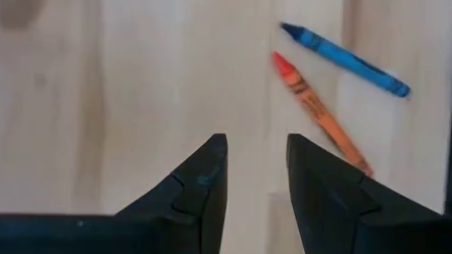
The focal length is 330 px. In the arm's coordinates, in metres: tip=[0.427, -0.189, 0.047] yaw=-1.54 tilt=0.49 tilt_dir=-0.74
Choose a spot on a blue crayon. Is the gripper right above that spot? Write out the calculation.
Blue crayon: pixel (304, 36)
Going straight down, the gripper lands at: (213, 132)
Error right in the picture ≈ 0.046 m
Error up in the picture ≈ 0.048 m
Picture right, in the arm's axes = (cos(yaw), sin(yaw)) = (cos(-1.54), sin(-1.54)) = (0.031, -1.000)
Picture up, in the arm's axes = (-sin(yaw), cos(yaw)) = (1.000, 0.031)
Move = error right × picture right + error up × picture up = 0.046 × (0.031, -1.000) + 0.048 × (1.000, 0.031) = (0.049, -0.045) m
Target = tip + move = (0.427, -0.189) + (0.049, -0.045) = (0.476, -0.234) m
Length of the move = √(0.049² + (-0.045)²) = 0.067 m
Lined up (within 0.02 m)? 0.067 ≥ 0.02, so no
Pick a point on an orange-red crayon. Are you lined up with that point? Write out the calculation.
Orange-red crayon: pixel (306, 96)
Going straight down, the gripper lands at: (213, 132)
Error right in the picture ≈ 0.050 m
Error up in the picture ≈ 0.016 m
Picture right, in the arm's axes = (cos(yaw), sin(yaw)) = (cos(-1.54), sin(-1.54)) = (0.031, -1.000)
Picture up, in the arm's axes = (-sin(yaw), cos(yaw)) = (1.000, 0.031)
Move = error right × picture right + error up × picture up = 0.050 × (0.031, -1.000) + 0.016 × (1.000, 0.031) = (0.018, -0.050) m
Target = tip + move = (0.427, -0.189) + (0.018, -0.050) = (0.445, -0.239) m
Length of the move = √(0.018² + (-0.050)²) = 0.053 m
Lined up (within 0.02 m)? 0.053 ≥ 0.02, so no
